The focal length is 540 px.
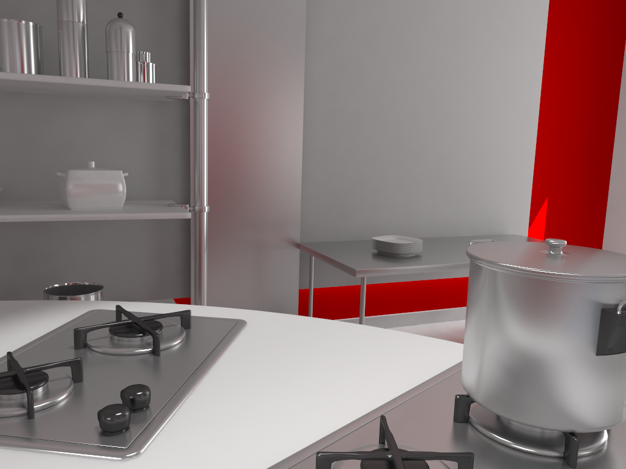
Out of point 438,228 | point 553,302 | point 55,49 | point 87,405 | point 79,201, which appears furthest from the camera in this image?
point 438,228

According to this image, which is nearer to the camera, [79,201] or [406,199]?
[79,201]

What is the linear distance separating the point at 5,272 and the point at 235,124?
1.30 metres

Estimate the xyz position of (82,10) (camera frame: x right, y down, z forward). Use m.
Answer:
(-0.89, -0.87, 2.09)

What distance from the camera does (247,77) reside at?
275 centimetres

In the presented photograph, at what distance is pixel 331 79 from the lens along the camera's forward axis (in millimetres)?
3000

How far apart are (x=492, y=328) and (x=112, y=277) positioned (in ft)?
8.06

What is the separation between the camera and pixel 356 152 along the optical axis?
3125mm

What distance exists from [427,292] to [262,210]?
1536mm

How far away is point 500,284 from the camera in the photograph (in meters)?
0.56

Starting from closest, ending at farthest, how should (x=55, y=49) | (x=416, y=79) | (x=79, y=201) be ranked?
(x=79, y=201) < (x=55, y=49) < (x=416, y=79)

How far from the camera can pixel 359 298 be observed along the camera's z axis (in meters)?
3.63

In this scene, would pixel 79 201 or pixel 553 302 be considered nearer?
pixel 553 302

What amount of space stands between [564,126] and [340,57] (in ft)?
6.76

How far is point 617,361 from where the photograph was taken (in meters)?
0.54

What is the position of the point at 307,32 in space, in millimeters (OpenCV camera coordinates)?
(-31, -1083, 2907)

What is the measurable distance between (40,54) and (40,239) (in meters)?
0.89

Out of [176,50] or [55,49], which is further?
[176,50]

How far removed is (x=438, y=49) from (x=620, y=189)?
211 cm

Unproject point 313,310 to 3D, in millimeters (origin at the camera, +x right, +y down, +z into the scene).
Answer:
(6, 493, 3515)

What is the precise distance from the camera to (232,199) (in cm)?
282

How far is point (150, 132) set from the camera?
2681mm

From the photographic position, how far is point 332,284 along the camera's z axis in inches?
126
